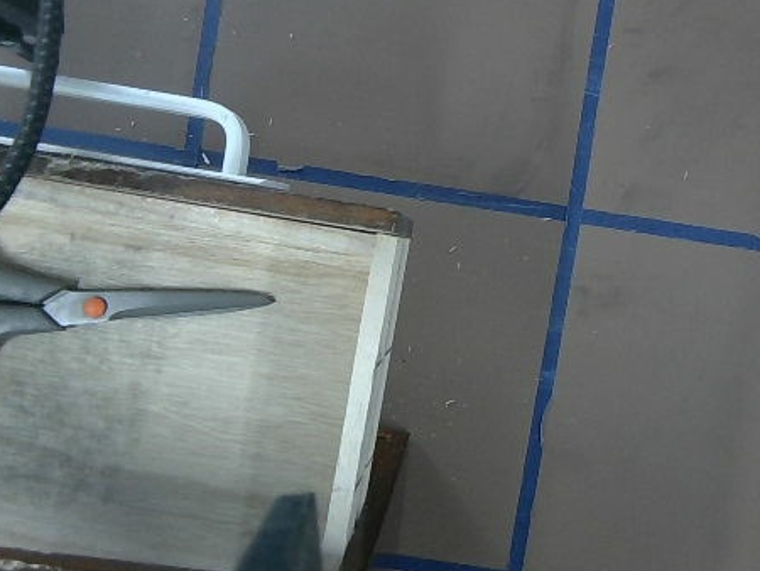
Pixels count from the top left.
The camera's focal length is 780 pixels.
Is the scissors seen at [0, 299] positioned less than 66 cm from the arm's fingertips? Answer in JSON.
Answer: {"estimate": true}
